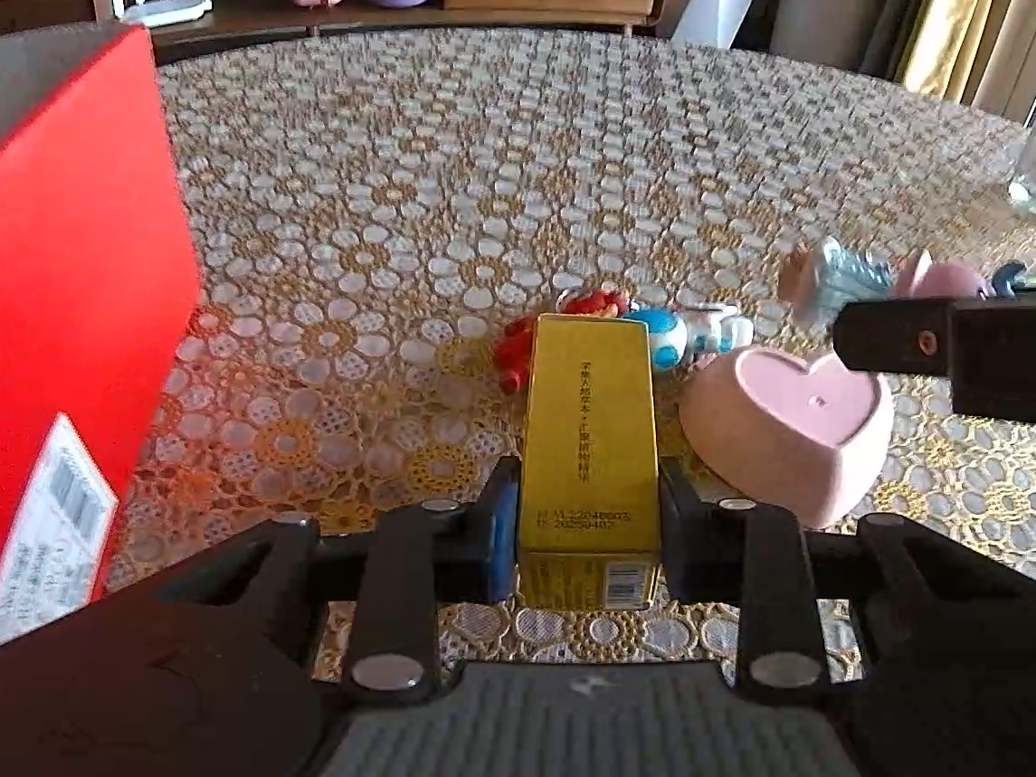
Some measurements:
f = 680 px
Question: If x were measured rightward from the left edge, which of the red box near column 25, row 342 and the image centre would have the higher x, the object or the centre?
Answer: The centre.

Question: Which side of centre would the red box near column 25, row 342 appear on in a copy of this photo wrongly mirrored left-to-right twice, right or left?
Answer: Left.

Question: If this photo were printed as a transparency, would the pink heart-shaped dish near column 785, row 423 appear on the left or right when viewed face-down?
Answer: Left.

